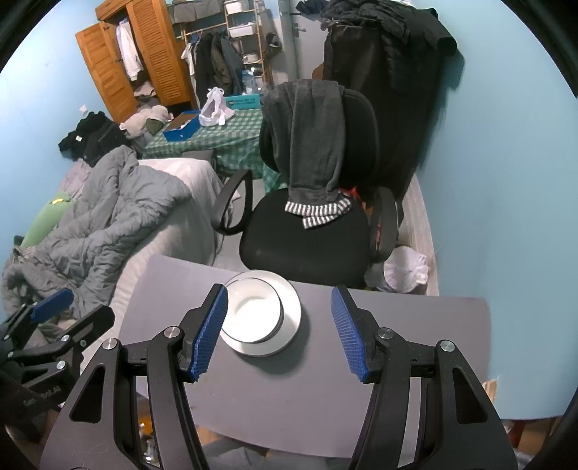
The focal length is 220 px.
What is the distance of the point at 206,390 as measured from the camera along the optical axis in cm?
37.7

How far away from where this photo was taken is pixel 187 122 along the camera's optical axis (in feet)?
4.882

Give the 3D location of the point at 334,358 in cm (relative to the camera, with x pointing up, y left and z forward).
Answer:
(-25.4, -11.1, 39.4)

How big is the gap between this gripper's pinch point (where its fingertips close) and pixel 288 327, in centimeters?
30.3

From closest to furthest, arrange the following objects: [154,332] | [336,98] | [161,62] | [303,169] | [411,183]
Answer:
[154,332] < [336,98] < [303,169] < [411,183] < [161,62]

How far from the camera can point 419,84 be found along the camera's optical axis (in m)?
0.601

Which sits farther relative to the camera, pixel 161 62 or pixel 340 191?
pixel 161 62

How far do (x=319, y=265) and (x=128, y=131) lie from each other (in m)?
2.078

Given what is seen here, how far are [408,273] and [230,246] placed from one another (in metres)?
1.046

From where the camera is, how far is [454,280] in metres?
0.587

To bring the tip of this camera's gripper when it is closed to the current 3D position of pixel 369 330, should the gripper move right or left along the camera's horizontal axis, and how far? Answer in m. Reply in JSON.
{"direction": "right", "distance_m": 0.037}

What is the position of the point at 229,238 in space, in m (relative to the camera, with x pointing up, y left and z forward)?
(-0.027, 0.334, 1.437)

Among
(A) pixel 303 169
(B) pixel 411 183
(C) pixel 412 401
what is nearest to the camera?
(C) pixel 412 401

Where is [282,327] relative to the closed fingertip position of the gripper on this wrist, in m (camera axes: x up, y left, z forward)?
(-0.138, -0.003, 0.264)

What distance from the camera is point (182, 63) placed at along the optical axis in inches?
60.19

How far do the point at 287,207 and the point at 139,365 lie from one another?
84.9 centimetres

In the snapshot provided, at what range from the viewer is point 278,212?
89.5cm

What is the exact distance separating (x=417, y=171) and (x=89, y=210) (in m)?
1.851

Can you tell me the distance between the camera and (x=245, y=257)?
2.692 feet

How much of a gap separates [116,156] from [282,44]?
5.537ft

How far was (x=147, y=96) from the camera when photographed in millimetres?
1834

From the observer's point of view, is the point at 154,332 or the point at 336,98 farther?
the point at 336,98

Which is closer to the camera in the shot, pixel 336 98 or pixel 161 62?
pixel 336 98

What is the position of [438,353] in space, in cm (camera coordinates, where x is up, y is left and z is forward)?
(-4.7, -6.3, 6.3)

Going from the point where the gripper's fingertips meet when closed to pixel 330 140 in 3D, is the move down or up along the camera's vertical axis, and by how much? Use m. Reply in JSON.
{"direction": "up", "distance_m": 0.373}

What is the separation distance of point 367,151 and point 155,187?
97.5cm

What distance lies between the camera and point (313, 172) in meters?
0.844
